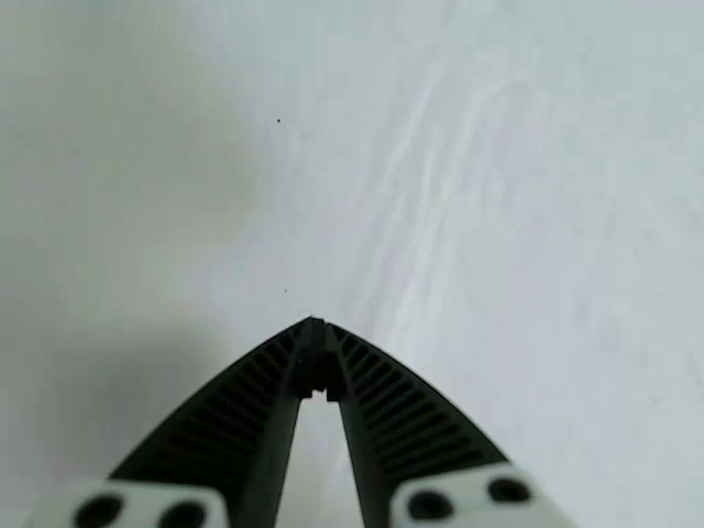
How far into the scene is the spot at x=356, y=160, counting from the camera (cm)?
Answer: Around 18.0 centimetres
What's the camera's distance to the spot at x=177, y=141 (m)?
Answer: Around 0.185 metres
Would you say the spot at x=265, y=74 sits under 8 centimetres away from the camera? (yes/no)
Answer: No
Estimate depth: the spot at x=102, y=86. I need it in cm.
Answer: Around 18.5 centimetres
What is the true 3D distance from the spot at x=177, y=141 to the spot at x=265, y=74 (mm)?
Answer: Around 41 millimetres
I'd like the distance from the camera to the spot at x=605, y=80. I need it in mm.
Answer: Around 170 millimetres
